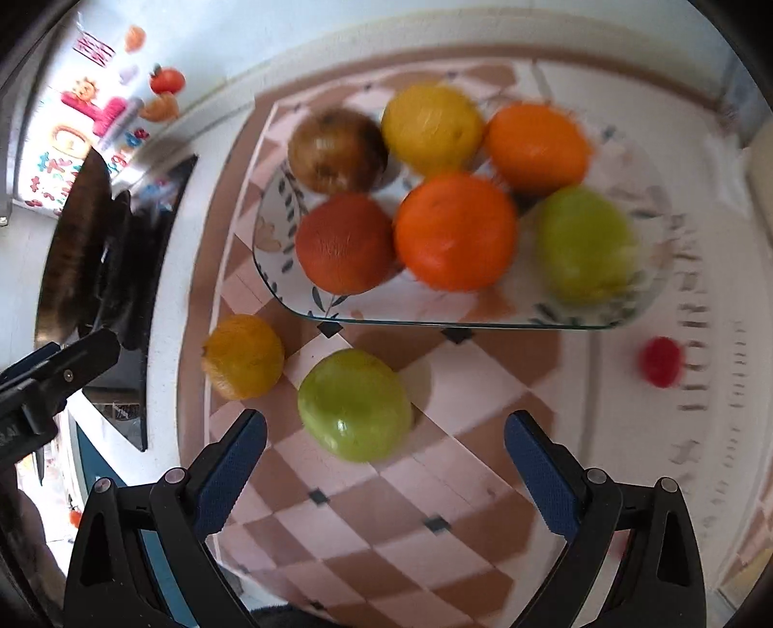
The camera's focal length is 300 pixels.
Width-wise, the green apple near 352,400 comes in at 2.2 inches.
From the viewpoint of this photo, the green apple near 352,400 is 5.3 inches away.
